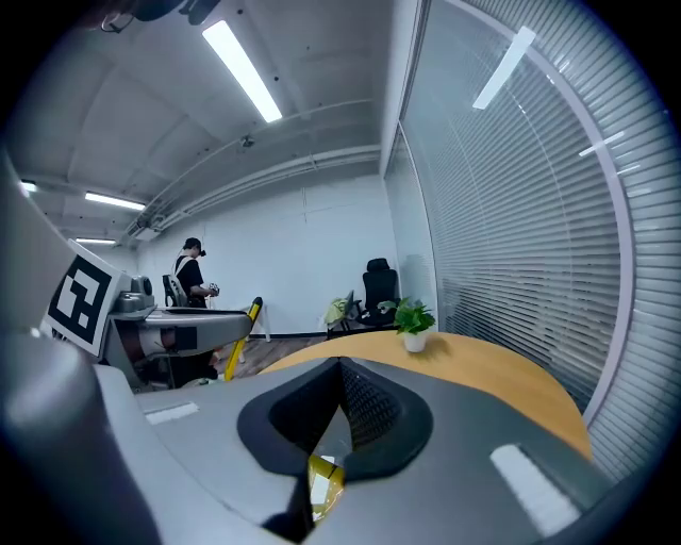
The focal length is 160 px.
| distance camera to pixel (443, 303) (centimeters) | 104.2 |
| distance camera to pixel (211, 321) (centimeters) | 12.8 |
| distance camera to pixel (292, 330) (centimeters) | 267.5 |
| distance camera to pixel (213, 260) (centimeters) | 284.1 |
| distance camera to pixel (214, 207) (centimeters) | 283.1 |
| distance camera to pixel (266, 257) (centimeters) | 268.7 |
